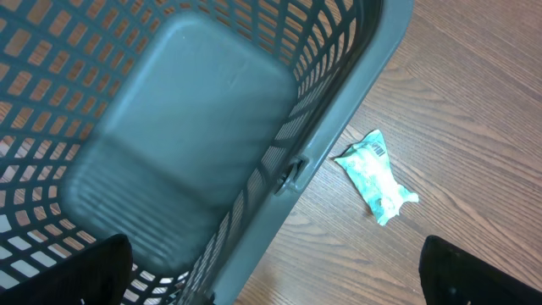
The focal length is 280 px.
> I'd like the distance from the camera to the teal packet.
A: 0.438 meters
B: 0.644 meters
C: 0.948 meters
A
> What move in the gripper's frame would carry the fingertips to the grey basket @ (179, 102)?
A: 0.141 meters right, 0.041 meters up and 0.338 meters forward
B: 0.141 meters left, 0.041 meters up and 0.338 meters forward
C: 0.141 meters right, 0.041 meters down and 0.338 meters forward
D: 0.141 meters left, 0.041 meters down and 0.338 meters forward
D
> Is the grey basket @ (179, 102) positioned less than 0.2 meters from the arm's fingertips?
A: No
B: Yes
A
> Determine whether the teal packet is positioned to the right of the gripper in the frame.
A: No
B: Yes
B
